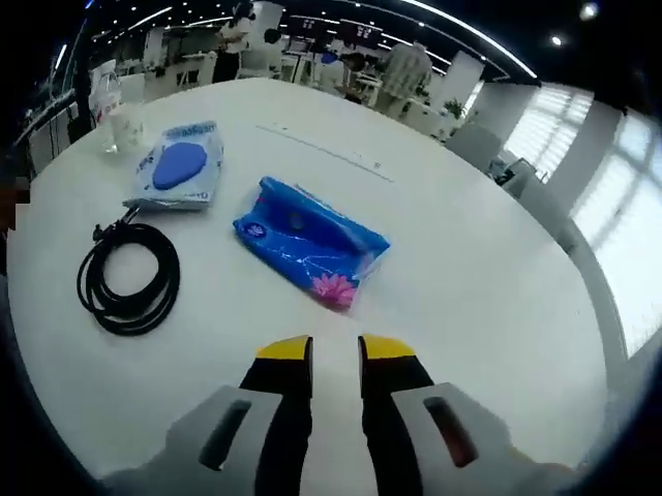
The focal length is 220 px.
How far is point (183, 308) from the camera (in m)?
0.14
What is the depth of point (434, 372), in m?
0.16
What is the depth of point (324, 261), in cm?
19.0
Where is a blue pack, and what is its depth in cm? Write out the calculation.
Position in the image: (310, 243)
Opposite edges: (284, 276), (328, 207)
Apparent size = √((328 − 284)² + (276 − 207)²) = 82 px
Physical size ≈ 7.2 cm
Distance = focal length × physical size ÷ apparent size = 220 × 7.2 ÷ 82 = 19.3 cm
